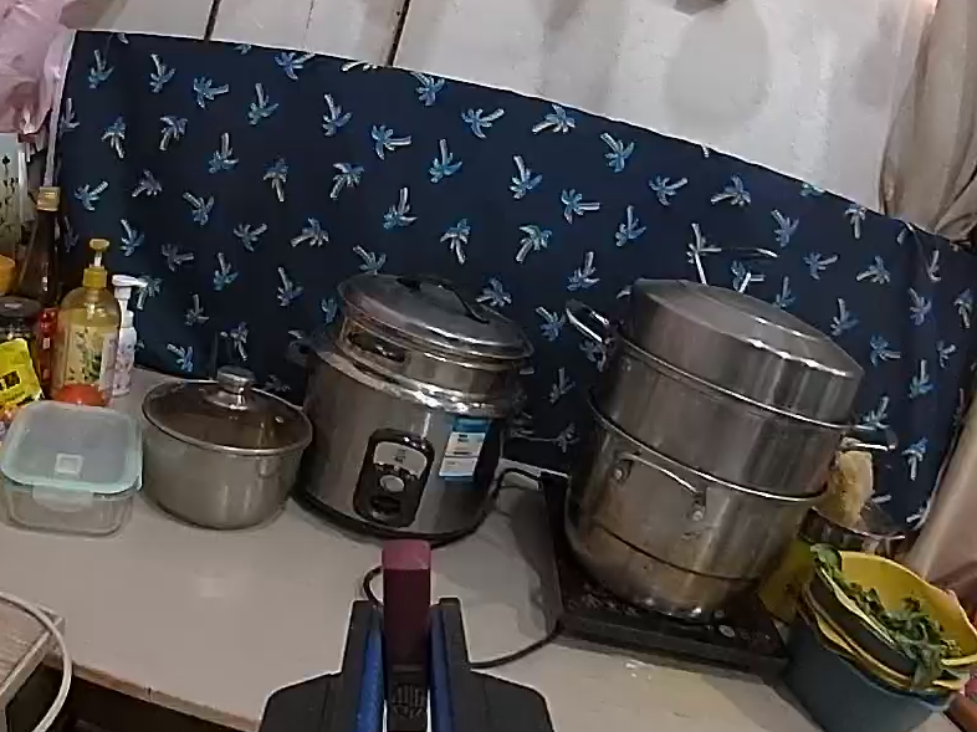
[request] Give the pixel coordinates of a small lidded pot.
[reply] (224, 444)
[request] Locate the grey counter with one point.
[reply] (218, 599)
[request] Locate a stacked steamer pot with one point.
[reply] (715, 450)
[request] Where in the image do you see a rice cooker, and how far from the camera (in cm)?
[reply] (410, 413), 80 cm
